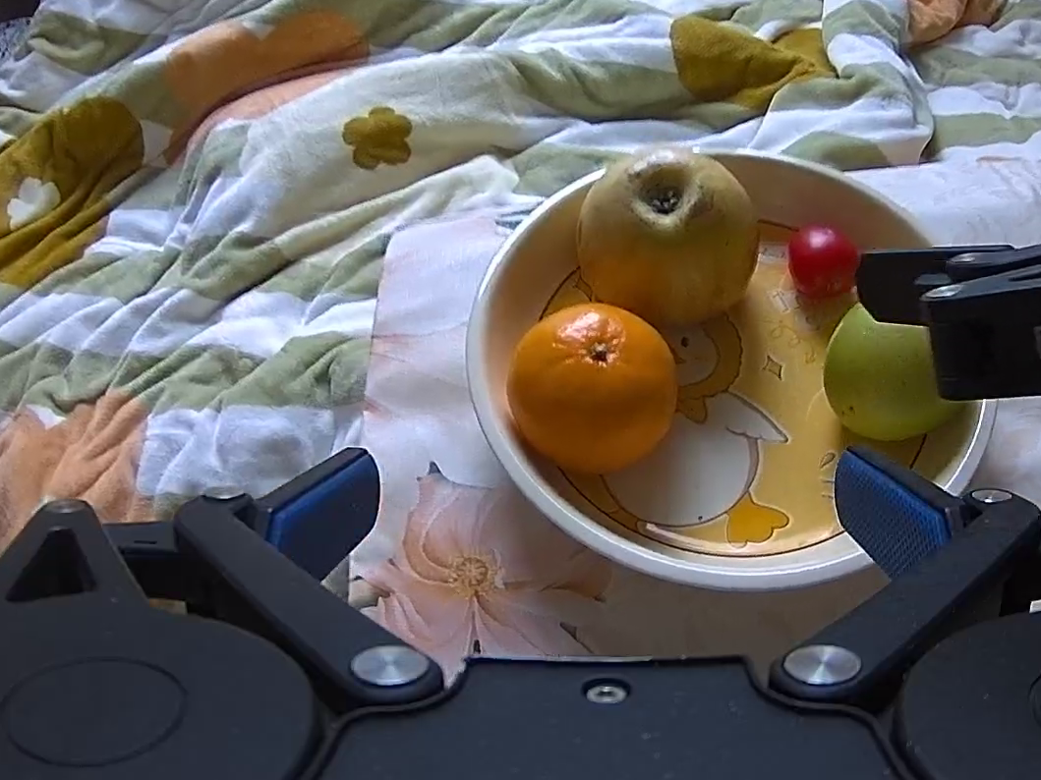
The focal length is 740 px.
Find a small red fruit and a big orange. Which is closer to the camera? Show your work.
Small red fruit: pixel (821, 259), depth ≈ 29.1 cm
Big orange: pixel (592, 379), depth ≈ 22.9 cm
Compare the depths: 22.9 < 29.1
Closer: big orange
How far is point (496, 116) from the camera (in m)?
0.67
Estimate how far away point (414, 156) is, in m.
0.65
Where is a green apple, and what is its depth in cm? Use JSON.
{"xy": [881, 388], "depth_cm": 23.1}
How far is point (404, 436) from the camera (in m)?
0.27
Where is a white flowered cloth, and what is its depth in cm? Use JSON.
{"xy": [460, 565], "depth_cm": 23.9}
